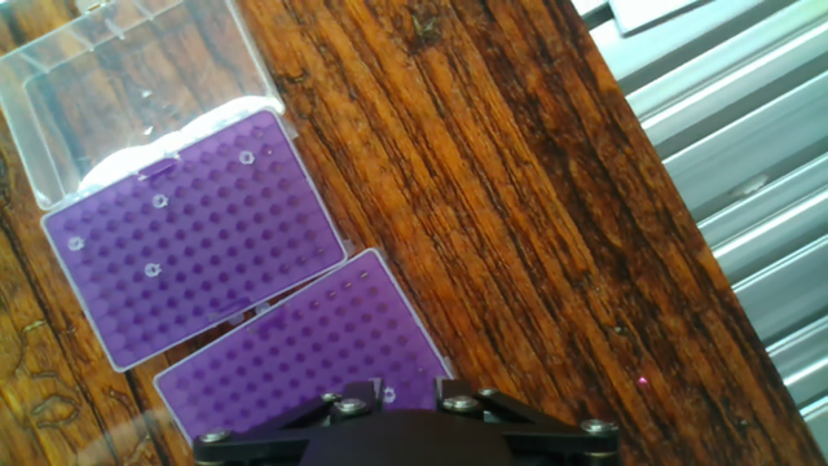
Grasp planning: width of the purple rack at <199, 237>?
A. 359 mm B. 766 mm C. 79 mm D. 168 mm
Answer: C
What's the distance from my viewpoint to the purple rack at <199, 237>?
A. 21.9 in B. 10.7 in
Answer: B
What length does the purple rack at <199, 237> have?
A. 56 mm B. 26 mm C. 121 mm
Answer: C
